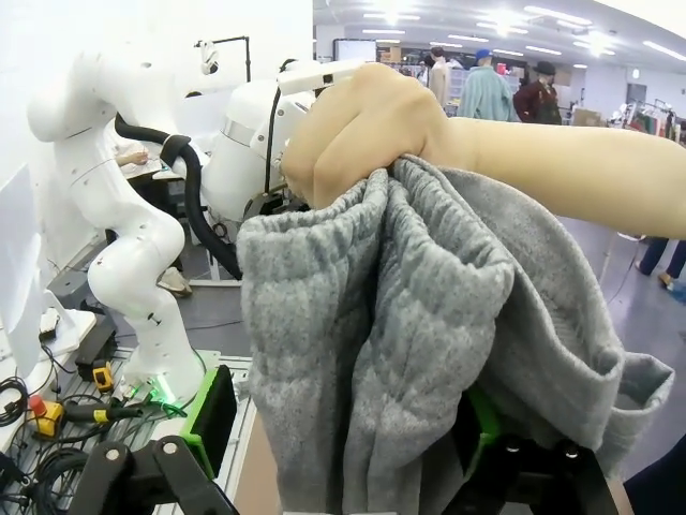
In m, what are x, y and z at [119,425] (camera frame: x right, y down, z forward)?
(-0.482, 0.338, 0.696)

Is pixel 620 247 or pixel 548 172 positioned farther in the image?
pixel 620 247

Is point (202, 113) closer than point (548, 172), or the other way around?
point (548, 172)

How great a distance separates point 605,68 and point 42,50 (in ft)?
26.170

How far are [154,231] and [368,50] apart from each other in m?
6.999

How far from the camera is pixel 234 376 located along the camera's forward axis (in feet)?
2.811

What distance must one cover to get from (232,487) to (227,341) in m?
1.700

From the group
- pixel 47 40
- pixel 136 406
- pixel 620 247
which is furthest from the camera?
pixel 620 247

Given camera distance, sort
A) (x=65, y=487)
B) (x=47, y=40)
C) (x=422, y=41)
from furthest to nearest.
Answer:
(x=422, y=41)
(x=47, y=40)
(x=65, y=487)

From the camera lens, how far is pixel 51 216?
244.7cm

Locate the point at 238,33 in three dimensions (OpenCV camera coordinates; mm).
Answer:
(-1051, -2360, 3323)

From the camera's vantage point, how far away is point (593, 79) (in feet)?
18.213

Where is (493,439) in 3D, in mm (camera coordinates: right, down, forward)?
(39, 44, 88)

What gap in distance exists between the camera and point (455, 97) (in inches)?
181.98

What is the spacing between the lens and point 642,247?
9.487 feet

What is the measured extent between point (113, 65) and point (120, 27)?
3631 mm

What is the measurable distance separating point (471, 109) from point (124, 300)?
11.525 ft

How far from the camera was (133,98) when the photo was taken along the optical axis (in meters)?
0.425

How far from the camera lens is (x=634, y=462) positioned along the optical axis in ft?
3.894

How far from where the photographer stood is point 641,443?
4.125 ft

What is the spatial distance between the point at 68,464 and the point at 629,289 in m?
3.185

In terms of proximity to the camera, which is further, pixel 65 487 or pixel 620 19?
pixel 620 19

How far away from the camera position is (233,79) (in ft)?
7.279
